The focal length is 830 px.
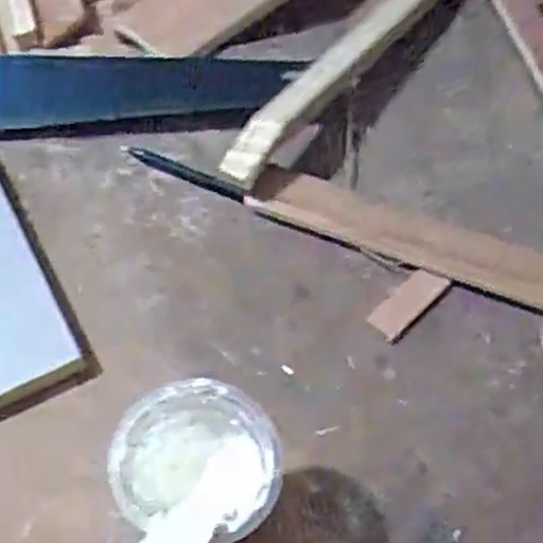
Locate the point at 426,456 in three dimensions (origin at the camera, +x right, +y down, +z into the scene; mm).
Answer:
(83, 99, 447)

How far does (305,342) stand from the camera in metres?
0.470

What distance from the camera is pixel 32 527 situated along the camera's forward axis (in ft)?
1.370

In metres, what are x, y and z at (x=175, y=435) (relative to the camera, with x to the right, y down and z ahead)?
(-0.046, 0.078, 0.391)

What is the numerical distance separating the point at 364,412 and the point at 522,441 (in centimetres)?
8.5

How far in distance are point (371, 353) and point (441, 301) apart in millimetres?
52

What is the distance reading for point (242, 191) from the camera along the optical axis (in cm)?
50.1

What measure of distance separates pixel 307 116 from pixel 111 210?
0.425 ft

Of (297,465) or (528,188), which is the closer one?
(297,465)

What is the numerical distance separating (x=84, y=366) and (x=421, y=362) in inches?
7.39

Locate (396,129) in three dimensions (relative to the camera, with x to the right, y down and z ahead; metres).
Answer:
(0.076, -0.087, 0.522)

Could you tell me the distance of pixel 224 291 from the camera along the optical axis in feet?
1.573

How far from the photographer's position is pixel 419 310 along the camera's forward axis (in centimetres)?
48.2

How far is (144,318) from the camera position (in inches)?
18.58

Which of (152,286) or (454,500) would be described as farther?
(152,286)

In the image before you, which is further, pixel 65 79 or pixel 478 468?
pixel 65 79

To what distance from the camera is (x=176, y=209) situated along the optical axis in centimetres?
50.6

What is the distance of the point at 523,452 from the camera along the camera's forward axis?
449 millimetres

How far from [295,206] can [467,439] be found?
16.5 cm

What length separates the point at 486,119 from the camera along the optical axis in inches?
20.76
